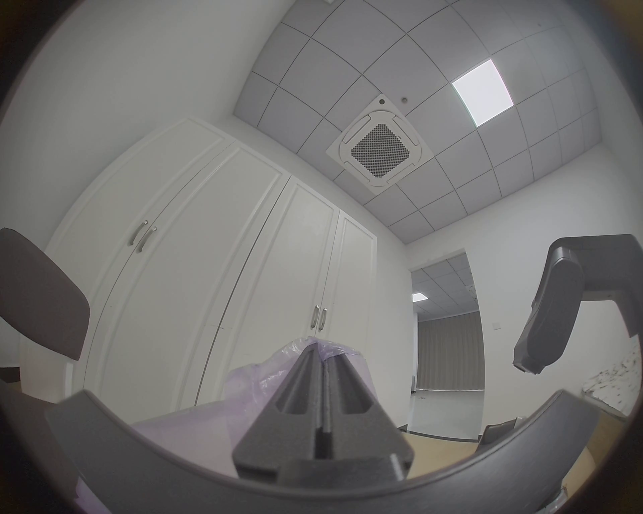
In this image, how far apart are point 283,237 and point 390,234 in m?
2.423

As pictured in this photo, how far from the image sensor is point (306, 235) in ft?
2.989

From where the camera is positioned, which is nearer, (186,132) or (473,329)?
(186,132)

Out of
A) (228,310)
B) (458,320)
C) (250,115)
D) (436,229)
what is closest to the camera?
(228,310)

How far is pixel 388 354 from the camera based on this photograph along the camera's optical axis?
1800 millimetres

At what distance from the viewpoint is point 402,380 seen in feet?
5.881

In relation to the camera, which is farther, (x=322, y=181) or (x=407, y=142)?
(x=322, y=181)

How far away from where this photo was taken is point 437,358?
5203 mm

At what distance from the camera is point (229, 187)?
0.728 m

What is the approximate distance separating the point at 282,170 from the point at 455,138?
73.53 inches

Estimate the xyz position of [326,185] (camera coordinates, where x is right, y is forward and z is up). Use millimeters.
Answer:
(68, 2179, 945)

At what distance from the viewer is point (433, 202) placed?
212.5 cm

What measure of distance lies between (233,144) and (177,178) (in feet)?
1.323

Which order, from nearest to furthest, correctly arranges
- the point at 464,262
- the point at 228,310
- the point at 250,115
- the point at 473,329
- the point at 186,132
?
the point at 228,310 < the point at 186,132 < the point at 250,115 < the point at 464,262 < the point at 473,329

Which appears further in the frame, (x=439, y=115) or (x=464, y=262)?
(x=464, y=262)

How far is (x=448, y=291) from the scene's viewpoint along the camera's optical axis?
13.394 ft

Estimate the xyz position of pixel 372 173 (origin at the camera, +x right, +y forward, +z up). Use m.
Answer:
(0.643, 1.994, 1.056)

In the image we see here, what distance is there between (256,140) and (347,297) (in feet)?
6.512

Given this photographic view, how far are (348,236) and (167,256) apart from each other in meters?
0.966

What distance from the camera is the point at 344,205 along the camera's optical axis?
2.241 m

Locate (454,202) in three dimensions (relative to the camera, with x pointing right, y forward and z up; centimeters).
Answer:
(186.8, 199.5, 77.4)

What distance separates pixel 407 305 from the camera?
239.0 centimetres

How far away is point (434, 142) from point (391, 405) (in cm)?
300.8
